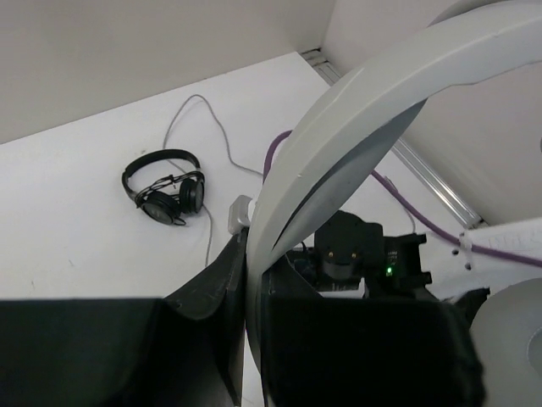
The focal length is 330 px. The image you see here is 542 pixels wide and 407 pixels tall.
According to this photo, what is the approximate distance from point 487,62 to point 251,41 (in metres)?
0.85

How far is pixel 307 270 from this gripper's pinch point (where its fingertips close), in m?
0.25

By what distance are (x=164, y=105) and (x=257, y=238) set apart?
30.23 inches

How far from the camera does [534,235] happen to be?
0.30 metres

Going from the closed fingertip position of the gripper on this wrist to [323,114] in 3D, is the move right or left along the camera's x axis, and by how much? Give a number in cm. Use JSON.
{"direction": "right", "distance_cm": 2.0}

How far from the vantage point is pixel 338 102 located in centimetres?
8.6

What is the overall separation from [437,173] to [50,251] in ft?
2.76

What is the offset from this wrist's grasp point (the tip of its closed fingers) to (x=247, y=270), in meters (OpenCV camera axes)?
(-0.001, 0.004, -0.042)

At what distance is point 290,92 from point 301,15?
195 millimetres

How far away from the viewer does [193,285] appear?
0.09m

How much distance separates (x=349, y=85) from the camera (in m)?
0.09

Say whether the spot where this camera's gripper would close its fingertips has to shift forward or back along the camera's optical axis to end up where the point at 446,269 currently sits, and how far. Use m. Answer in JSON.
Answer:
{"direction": "forward", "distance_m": 0.196}

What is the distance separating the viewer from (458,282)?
34.3 cm

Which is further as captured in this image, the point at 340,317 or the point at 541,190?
the point at 541,190

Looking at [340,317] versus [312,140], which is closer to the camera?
[340,317]

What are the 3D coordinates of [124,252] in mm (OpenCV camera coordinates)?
(-266, 83, 602)

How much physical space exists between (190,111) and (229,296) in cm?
77.1

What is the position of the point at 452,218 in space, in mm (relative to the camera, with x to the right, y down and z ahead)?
(411, 26, 747)

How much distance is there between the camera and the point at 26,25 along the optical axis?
0.53m

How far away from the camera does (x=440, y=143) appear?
2.582ft

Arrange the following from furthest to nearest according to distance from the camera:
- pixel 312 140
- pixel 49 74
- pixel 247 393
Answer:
pixel 49 74
pixel 247 393
pixel 312 140

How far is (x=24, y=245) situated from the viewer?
58.1 cm

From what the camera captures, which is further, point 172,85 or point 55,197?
point 172,85

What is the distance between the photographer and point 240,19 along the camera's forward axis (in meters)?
0.75

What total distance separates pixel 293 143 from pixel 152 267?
56.1 cm

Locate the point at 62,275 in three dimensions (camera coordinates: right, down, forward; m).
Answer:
(-0.359, 0.119, 0.566)

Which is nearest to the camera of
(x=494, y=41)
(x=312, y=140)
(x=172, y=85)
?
(x=494, y=41)
